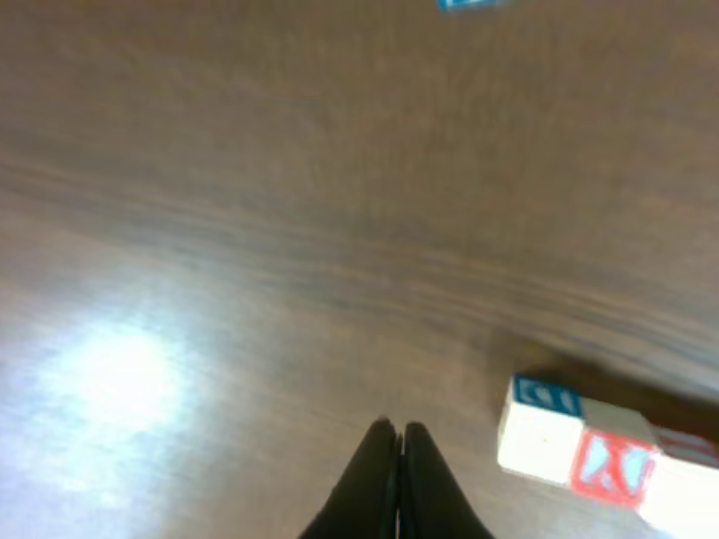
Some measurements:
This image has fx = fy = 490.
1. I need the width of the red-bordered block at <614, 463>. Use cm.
2.8 cm
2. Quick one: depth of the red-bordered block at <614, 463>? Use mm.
193 mm
